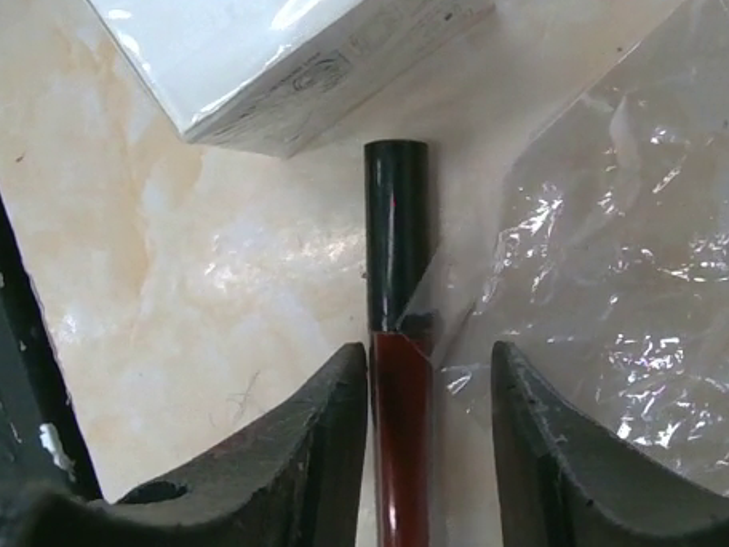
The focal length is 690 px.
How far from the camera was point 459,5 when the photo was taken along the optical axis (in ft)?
0.423

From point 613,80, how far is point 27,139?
0.435 feet

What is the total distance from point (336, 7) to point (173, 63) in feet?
0.086

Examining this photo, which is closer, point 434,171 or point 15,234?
point 434,171

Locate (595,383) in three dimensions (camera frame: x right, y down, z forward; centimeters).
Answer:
(5.0, 2.4, 14.5)

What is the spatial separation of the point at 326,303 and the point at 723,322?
86 mm

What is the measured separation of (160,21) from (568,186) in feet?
0.274

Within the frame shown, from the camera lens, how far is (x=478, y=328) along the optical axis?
5.87 inches

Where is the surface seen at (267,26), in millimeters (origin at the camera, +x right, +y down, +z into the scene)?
(-14, -37, 104)

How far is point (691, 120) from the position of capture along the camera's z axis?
5.31 inches

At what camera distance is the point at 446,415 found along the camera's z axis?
153mm

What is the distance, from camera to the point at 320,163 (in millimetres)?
154

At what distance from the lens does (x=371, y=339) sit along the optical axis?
14.7cm

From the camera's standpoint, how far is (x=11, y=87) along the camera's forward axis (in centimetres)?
16.8

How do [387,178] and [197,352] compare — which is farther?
[197,352]

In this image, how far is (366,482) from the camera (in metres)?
0.158

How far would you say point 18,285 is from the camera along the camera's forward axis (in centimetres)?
17.4

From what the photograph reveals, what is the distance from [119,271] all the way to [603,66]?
0.385 feet

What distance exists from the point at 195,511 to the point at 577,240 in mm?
101

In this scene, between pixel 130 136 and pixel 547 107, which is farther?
pixel 130 136

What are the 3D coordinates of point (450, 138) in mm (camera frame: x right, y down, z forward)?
(19, -29, 147)
